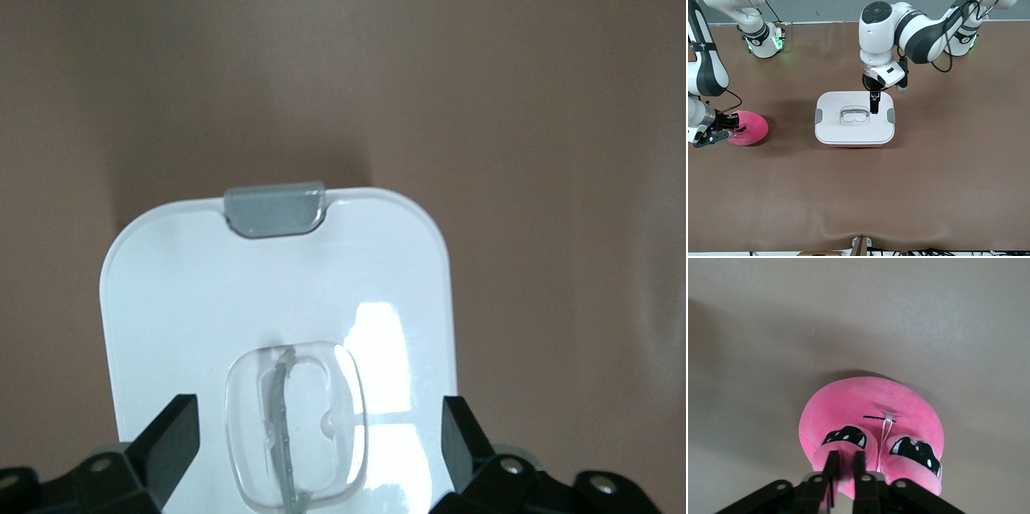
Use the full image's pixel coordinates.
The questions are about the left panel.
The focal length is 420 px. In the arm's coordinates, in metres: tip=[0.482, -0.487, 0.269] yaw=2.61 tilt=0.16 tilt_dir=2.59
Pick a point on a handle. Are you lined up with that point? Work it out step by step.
Handle: at (281, 434)
Spot straight below the gripper: (302, 337)
Gap right in the image ≈ -0.016 m
Gap up in the image ≈ -0.067 m
Image right, in the arm's axes = (cos(yaw), sin(yaw)) = (cos(2.61), sin(2.61)) = (-0.862, 0.507)
Image up, in the arm's axes = (-sin(yaw), cos(yaw)) = (-0.507, -0.862)
Move = gap right · image right + gap up · image up = -0.016 · (-0.862, 0.507) + (-0.067) · (-0.507, -0.862) = (0.048, 0.050) m
Target = tip + move = (0.482, -0.487) + (0.048, 0.050) = (0.530, -0.437) m
Distance to move = √(0.048² + 0.050²) = 0.069 m
Lined up (within 0.02 m)? 0.069 ≥ 0.02, so no
